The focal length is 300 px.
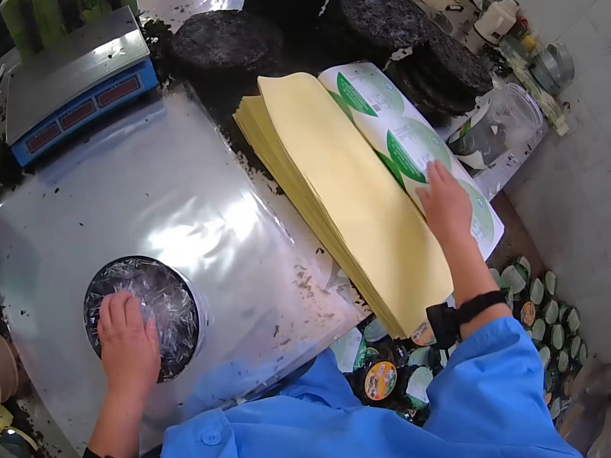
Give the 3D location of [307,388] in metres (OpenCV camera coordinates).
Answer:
(0.000, 0.257, 0.425)

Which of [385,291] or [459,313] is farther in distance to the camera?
[385,291]

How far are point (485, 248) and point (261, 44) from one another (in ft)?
1.95

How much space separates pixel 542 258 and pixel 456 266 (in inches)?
60.45

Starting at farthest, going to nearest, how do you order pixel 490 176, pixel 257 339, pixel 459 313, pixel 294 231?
pixel 490 176 > pixel 294 231 > pixel 257 339 > pixel 459 313

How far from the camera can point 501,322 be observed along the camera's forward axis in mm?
301

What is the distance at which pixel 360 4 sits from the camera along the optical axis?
471 millimetres

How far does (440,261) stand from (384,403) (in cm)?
65.5

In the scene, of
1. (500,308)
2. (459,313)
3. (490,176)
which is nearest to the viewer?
(500,308)

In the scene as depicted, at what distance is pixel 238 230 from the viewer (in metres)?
0.46

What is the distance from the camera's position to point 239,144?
20.00 inches

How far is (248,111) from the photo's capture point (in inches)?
18.14

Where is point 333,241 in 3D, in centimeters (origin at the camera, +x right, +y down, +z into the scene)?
(4.3, 2.0, 46.0)

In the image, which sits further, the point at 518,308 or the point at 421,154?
the point at 518,308

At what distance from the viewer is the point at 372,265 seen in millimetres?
451

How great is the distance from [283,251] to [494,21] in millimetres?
1261

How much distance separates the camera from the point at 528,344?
0.871ft

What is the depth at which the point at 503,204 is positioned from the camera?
147.8 cm

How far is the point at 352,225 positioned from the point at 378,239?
4.8 cm

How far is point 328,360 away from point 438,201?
343mm

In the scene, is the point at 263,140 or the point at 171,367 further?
the point at 263,140

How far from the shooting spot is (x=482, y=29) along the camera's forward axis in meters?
0.85

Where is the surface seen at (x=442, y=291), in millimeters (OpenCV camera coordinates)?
(239, 114, 475)
